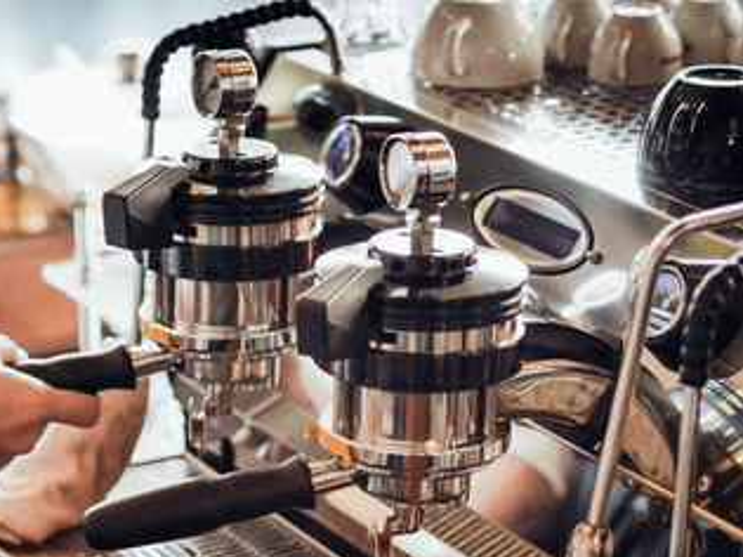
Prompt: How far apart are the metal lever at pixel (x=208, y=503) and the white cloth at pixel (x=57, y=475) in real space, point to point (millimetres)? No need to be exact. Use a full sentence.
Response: The metal lever at pixel (x=208, y=503) and the white cloth at pixel (x=57, y=475) sit about 295 millimeters from each other.

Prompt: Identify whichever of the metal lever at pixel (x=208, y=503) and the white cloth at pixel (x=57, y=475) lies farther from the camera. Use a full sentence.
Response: Measured from the camera, the farther of the metal lever at pixel (x=208, y=503) and the white cloth at pixel (x=57, y=475) is the white cloth.

